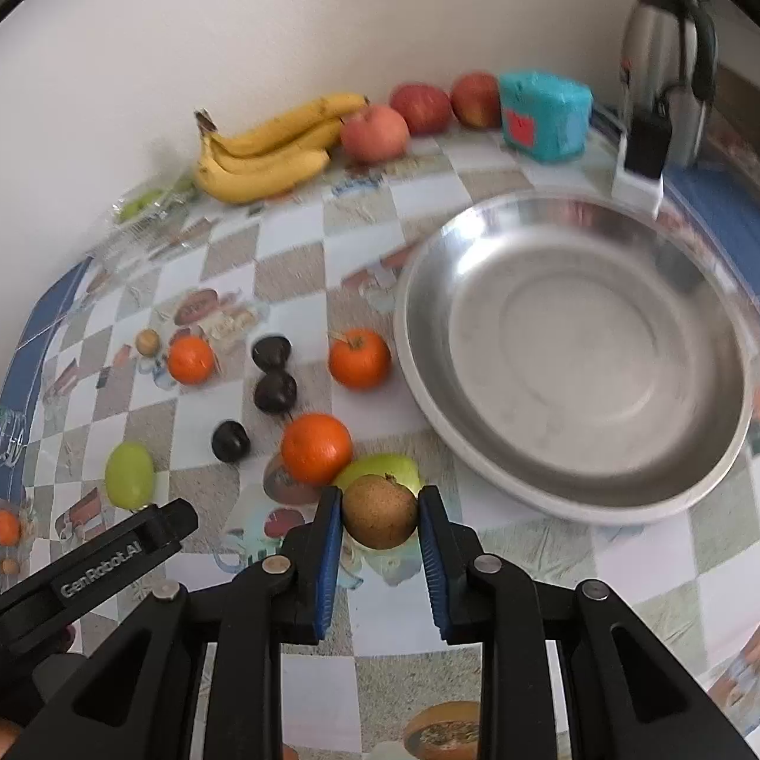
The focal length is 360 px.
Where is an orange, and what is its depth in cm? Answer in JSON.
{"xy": [317, 442], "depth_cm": 18.1}
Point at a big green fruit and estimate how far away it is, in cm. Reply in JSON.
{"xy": [130, 473], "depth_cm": 20.9}
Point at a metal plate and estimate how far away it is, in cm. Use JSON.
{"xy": [569, 349], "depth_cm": 20.1}
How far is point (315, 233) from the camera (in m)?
0.297
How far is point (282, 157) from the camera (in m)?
0.338
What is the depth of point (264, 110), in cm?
35.3
